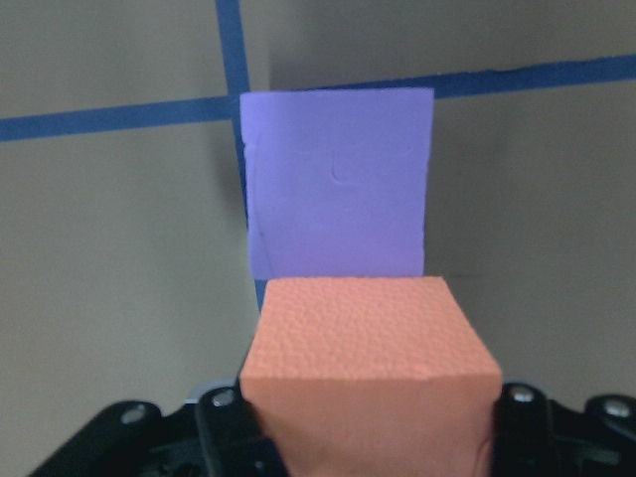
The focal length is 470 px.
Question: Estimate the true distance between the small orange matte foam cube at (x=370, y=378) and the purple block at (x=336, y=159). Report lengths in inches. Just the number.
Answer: 2.7

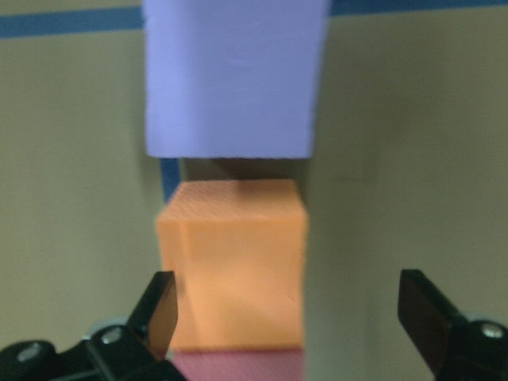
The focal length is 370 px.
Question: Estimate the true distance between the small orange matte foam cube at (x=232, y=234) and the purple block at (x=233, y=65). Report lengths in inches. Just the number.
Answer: 2.6

